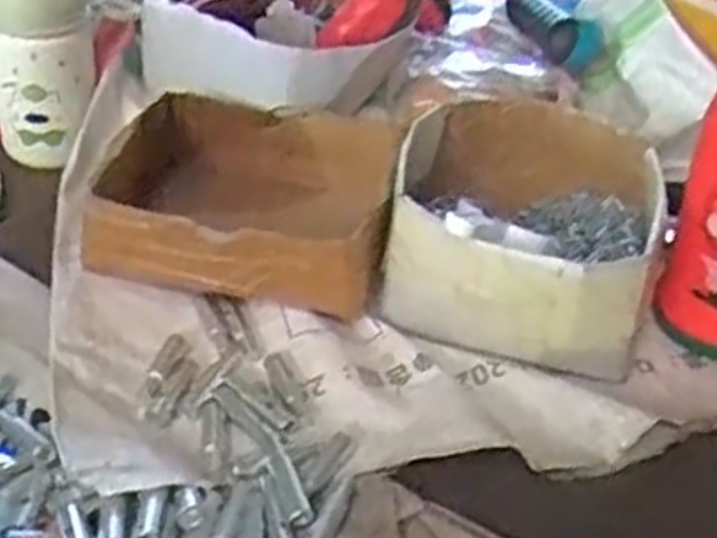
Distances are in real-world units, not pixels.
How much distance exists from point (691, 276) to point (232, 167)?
304 mm

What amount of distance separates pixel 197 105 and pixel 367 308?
0.611 ft

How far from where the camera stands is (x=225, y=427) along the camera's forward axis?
0.538 meters

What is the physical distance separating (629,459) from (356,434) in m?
0.141

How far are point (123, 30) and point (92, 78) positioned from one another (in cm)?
4.0

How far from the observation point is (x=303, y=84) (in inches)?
25.77

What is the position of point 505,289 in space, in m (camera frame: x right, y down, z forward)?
(0.079, 0.011, 0.553)

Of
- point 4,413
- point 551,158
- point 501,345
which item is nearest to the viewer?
point 4,413

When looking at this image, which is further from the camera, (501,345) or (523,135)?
(523,135)

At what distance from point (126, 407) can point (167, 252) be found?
0.094 metres

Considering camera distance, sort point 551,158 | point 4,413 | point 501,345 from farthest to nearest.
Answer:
point 551,158
point 501,345
point 4,413

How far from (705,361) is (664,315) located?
36 mm

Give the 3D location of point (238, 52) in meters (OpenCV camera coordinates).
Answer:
(-0.075, -0.135, 0.648)

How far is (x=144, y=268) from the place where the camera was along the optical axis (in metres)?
0.599

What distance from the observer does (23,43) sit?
2.100 feet

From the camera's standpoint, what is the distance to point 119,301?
0.603 meters

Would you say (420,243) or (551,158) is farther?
(551,158)

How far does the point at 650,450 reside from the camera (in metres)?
0.527

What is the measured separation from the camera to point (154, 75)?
0.695 meters

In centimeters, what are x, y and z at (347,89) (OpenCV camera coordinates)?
(-0.7, -12.0, 69.1)

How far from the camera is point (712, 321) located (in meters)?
0.601

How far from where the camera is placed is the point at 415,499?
0.513 metres
